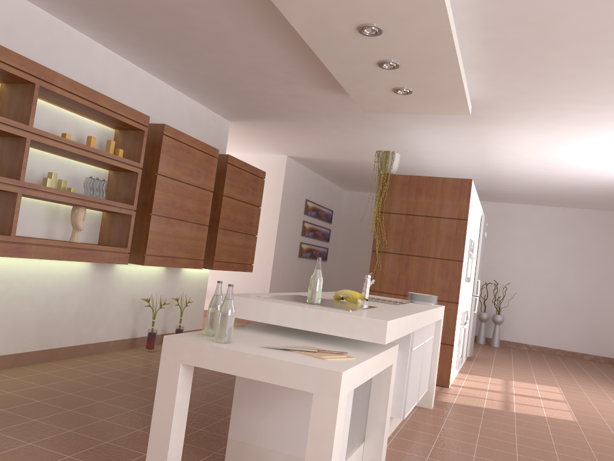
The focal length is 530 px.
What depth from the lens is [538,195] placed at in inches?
329

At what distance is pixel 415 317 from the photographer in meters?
2.92

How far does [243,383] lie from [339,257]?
26.4ft

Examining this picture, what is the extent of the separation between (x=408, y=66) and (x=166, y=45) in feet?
6.08

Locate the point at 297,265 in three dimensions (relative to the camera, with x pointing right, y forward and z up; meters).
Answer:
(-0.16, 8.54, -0.55)

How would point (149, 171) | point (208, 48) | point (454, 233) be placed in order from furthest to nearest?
point (454, 233)
point (149, 171)
point (208, 48)

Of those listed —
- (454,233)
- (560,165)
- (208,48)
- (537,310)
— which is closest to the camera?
(208,48)

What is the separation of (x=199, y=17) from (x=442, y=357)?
143 inches

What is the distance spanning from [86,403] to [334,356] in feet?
6.14

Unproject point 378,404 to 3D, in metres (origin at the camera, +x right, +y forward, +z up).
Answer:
(0.36, 2.66, -0.87)

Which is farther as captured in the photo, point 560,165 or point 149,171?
point 560,165

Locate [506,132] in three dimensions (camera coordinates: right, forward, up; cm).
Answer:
(194, 516, 95)

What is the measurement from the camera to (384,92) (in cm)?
405

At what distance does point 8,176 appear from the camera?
10.7 ft

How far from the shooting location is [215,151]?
5.25m

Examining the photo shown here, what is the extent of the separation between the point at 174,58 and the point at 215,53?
1.46 feet

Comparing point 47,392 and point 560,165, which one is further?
point 560,165

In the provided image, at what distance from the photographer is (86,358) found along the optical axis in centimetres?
430

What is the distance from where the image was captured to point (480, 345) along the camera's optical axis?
8.87m

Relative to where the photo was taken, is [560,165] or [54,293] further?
[560,165]

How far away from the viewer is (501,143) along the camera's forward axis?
5.59 metres

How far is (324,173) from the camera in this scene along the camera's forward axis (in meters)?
8.87

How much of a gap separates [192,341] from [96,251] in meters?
2.16
